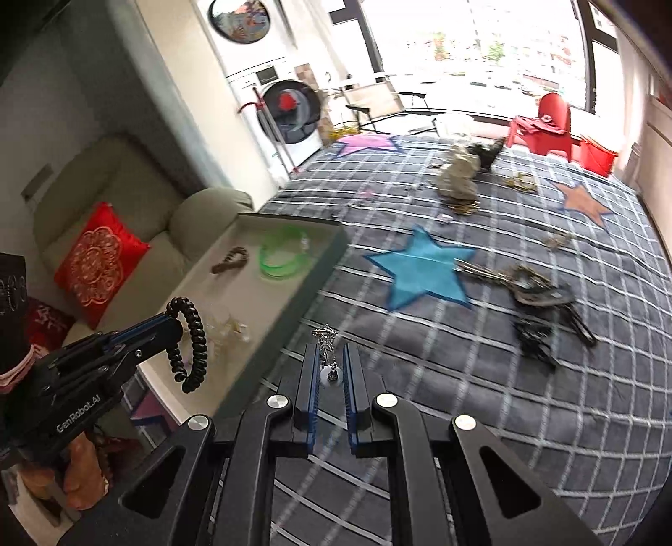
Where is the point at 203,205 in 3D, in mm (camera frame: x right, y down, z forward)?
(-381, -249, 691)

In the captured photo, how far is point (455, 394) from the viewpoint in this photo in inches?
7.28

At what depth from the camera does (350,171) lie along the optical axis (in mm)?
464

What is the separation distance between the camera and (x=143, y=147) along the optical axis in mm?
823

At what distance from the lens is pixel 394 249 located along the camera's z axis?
1.002ft

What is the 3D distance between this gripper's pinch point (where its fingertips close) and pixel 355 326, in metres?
0.129

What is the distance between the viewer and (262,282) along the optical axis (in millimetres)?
330

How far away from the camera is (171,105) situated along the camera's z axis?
25.20 inches

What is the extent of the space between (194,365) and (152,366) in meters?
0.235

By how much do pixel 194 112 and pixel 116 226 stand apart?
0.570m

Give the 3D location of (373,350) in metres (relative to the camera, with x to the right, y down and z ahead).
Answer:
(0.041, 0.059, 0.235)

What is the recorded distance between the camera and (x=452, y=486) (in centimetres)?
4.7

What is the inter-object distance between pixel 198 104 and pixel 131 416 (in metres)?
1.142

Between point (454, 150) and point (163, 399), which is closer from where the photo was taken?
point (163, 399)

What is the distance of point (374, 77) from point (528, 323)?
190.9cm

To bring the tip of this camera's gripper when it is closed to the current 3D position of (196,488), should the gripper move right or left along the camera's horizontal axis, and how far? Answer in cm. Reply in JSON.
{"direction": "left", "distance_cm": 3.3}

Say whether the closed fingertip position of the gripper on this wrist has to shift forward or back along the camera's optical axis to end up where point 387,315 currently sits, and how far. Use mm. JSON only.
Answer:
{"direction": "forward", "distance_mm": 123}

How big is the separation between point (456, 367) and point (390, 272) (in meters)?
0.130

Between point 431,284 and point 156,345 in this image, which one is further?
point 431,284

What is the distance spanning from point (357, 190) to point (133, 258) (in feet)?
2.742

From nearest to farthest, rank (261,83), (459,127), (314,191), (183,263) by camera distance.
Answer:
1. (314,191)
2. (183,263)
3. (261,83)
4. (459,127)

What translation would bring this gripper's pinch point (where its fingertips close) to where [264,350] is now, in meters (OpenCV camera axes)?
(-0.063, 0.025, 0.110)

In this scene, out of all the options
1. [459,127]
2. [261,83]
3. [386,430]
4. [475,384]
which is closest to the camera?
[386,430]

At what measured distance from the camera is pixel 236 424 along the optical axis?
0.067 meters

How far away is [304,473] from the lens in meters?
0.178

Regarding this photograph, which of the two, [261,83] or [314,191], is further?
[261,83]

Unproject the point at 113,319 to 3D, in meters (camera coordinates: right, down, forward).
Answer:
(-0.672, 0.102, 0.595)
